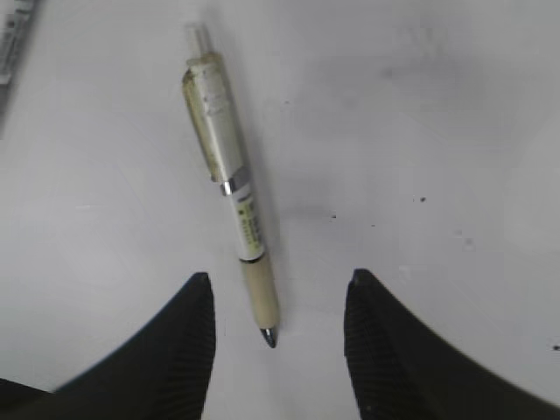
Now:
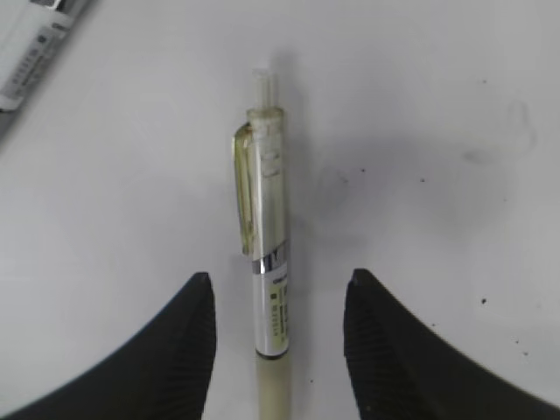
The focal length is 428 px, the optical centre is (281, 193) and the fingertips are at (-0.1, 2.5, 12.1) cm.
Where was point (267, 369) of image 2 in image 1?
[249, 270]
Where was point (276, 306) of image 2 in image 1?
[245, 220]
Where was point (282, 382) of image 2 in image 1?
[264, 279]
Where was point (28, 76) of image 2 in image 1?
[9, 55]
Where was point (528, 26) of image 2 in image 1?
out of view
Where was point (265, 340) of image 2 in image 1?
[243, 248]
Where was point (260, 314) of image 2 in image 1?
[234, 228]
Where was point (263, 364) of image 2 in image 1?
[245, 266]
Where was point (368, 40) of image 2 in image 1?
out of view
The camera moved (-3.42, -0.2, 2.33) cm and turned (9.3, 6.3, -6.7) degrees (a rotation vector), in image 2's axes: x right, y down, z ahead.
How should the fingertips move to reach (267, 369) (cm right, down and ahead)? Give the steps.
In image 1: (249, 270)
Lens distortion: small
With the camera's turn undone = (249, 270) rotated by (-9.3, -6.3, 6.7) degrees = (185, 339)
Parallax in x = 185 - 267 = -82 px
Pixels from centre = 185 - 281 = -96 px
Depth = (focal length * move right - pixels from centre * move ahead) / parallax = (428 * (-3.42) - (-96) * 2.33) / (-82) = (-1463.76 - (-223.68)) / (-82) = -1240.08 / (-82) = 15.1 cm
Right of the camera = (x - centre x) * depth / focal length = (267 - 281) * 15.1 / 428 = -0.5 cm
Down from the camera = (y - centre y) * depth / focal length = (369 - 193) * 15.1 / 428 = 6.2 cm
From the fingertips = (right, down, depth) - fingertips = (-0.5, 6.2, 15.1) - (-0.1, 2.5, 12.1) = (-0.4, 3.7, 3.0) cm
Between the fingers? no
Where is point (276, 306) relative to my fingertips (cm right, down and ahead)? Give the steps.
In image 1: (245, 220)
Lens distortion: small
With the camera's turn undone = (245, 220) rotated by (-9.3, -6.3, 6.7) degrees = (188, 285)
Parallax in x = 188 - 276 = -88 px
Pixels from centre = 188 - 281 = -93 px
Depth = (focal length * move right - pixels from centre * move ahead) / parallax = (428 * (-3.42) - (-93) * 2.33) / (-88) = (-1463.76 - (-216.69)) / (-88) = -1247.07 / (-88) = 14.2 cm
Right of the camera = (x - centre x) * depth / focal length = (276 - 281) * 14.2 / 428 = -0.2 cm
Down from the camera = (y - centre y) * depth / focal length = (306 - 193) * 14.2 / 428 = 3.7 cm
From the fingertips = (right, down, depth) - fingertips = (-0.2, 3.7, 14.2) - (-0.1, 2.5, 12.1) = (-0.1, 1.2, 2.1) cm
Between the fingers? no
